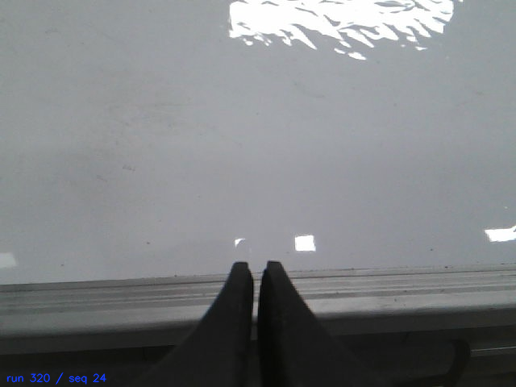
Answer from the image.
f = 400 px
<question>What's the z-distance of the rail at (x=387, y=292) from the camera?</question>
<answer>0.180m</answer>
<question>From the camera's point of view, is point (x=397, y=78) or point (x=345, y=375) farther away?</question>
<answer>Point (x=397, y=78)</answer>
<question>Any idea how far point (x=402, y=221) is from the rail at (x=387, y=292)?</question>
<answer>0.041m</answer>
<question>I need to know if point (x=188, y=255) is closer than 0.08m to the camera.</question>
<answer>No</answer>
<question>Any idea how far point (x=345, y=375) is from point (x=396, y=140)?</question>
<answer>0.172m</answer>
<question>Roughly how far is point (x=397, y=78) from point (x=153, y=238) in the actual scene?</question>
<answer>0.154m</answer>
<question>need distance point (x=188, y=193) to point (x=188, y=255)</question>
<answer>0.030m</answer>
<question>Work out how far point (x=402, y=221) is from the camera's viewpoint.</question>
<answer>0.204m</answer>
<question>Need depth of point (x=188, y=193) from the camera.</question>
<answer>0.189m</answer>
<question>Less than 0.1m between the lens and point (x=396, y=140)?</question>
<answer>No</answer>
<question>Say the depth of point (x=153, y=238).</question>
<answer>0.180m</answer>
